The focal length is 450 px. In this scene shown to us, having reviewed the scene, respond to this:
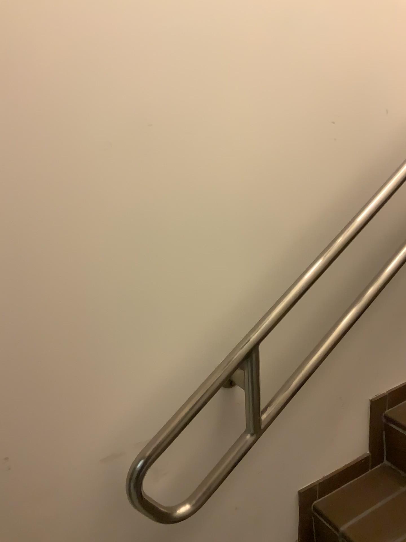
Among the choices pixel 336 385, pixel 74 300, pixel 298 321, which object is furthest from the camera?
pixel 336 385

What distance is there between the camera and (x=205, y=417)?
1.02 meters

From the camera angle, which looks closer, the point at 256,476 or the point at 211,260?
the point at 211,260

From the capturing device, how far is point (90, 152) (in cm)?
77

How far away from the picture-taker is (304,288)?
3.57 ft

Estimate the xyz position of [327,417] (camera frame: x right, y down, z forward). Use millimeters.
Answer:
(342, 413, 1231)

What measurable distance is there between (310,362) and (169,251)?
1.37 ft

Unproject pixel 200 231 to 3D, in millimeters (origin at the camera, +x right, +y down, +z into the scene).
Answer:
(-2, -69, 916)

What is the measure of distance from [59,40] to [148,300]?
1.55 ft

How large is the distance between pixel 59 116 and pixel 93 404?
53 centimetres

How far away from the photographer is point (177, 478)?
1.02 meters

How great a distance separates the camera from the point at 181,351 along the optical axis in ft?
3.13

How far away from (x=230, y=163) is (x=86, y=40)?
13.6 inches

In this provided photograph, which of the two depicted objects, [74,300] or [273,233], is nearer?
[74,300]

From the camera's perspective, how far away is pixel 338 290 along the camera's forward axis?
115 cm

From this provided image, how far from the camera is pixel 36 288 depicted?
2.53ft

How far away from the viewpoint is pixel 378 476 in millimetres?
1319

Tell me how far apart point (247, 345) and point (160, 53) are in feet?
1.89

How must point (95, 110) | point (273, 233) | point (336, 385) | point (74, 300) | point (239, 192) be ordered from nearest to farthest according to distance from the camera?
point (95, 110) < point (74, 300) < point (239, 192) < point (273, 233) < point (336, 385)

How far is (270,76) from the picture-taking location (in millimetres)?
923

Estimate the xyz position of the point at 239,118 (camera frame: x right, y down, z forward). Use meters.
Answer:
(0.07, -0.29, 0.90)

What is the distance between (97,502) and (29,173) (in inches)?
26.0

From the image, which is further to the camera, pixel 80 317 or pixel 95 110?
pixel 80 317
